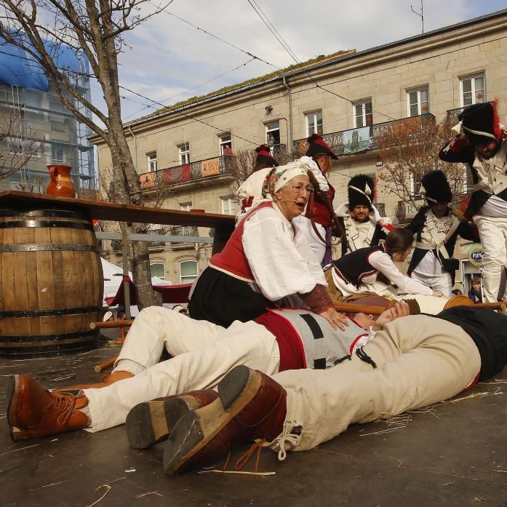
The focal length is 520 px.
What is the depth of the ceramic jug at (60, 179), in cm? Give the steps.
Endpoints: (60, 164), (60, 196)
Actual size ~ 26.7 cm
Size in the image = 196 - 164 = 32 px
Distance = focal length * actual size / size in the image = 520 * 26.7 / 32 = 433.9 cm
